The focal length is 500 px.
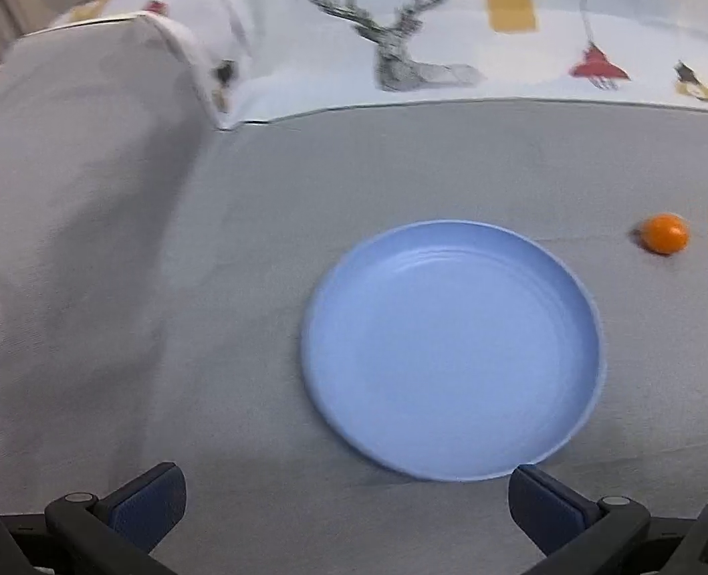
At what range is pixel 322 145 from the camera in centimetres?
49.4

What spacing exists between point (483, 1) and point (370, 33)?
148mm

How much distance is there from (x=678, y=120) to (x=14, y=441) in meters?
0.68

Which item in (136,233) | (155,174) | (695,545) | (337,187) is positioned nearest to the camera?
(695,545)

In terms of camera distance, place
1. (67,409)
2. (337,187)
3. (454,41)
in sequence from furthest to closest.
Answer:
(454,41) → (337,187) → (67,409)

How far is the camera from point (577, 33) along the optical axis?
52.9 centimetres

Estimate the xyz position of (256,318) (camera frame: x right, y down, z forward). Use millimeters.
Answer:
(-74, 23, 371)

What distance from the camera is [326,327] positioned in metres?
0.34

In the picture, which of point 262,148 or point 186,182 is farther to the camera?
point 262,148

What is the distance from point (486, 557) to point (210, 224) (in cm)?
35.3

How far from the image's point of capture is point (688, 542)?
0.07 metres

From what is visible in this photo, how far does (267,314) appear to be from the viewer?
372mm

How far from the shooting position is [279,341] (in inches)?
13.99

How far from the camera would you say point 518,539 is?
0.835 feet

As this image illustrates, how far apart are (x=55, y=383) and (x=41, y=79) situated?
0.923 feet

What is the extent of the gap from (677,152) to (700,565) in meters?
0.52

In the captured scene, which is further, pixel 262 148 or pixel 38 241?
pixel 262 148

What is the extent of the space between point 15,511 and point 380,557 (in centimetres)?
21.2

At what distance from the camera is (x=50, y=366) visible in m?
0.26

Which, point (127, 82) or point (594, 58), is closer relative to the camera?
point (127, 82)

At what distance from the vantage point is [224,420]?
32.1cm

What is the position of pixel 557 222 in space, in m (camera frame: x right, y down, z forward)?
(0.173, -0.059, 0.399)

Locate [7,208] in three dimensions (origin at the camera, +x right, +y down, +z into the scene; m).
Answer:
(-0.224, -0.059, 0.266)
